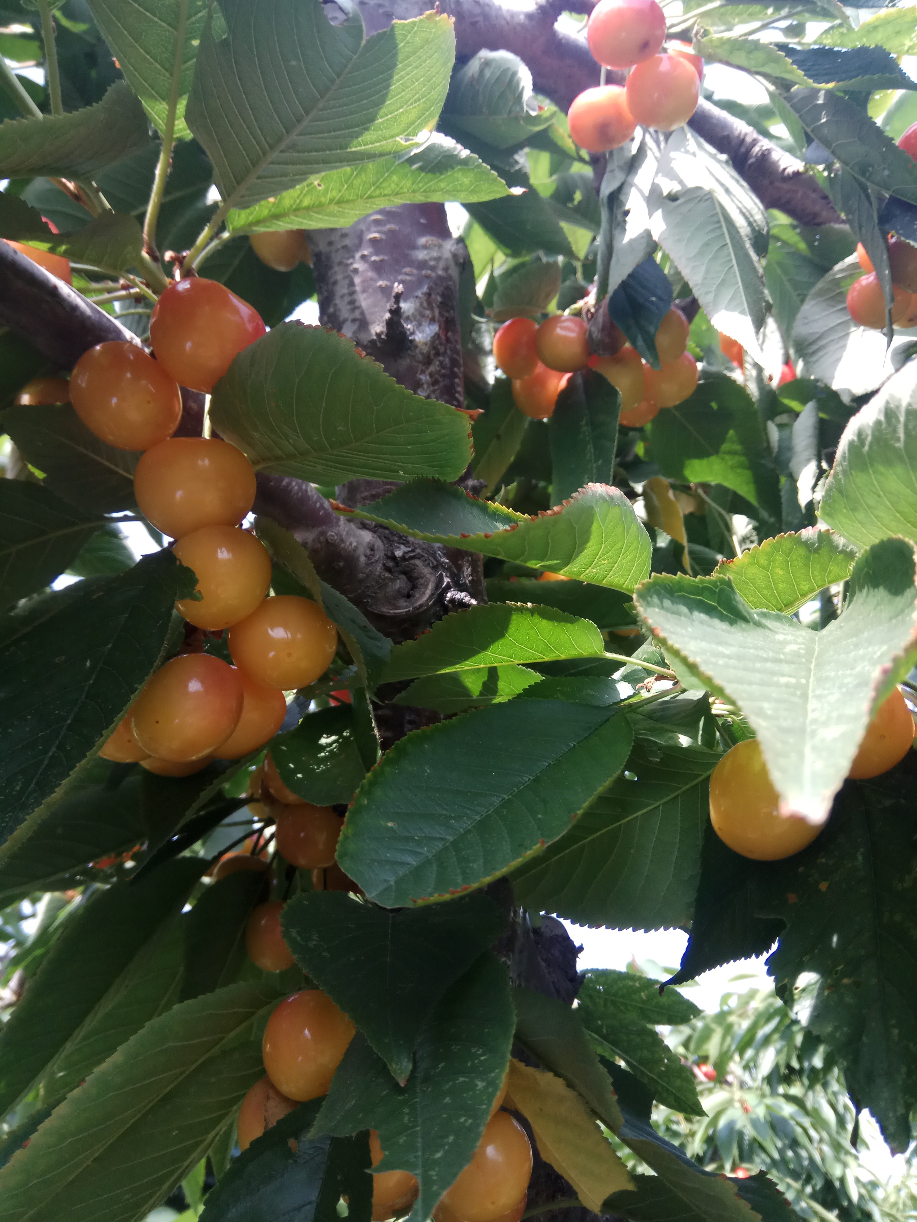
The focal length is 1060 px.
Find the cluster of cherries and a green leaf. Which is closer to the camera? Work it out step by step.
Cluster of cherries: at (202, 538), depth ≈ 21.6 cm
Green leaf: at (520, 537), depth ≈ 19.3 cm
Comparison: 19.3 < 21.6
Closer to the camera: green leaf
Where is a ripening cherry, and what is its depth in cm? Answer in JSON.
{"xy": [753, 808], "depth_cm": 19.8}
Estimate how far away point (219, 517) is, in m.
0.219
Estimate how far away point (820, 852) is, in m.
0.216
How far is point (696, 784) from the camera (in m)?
0.243
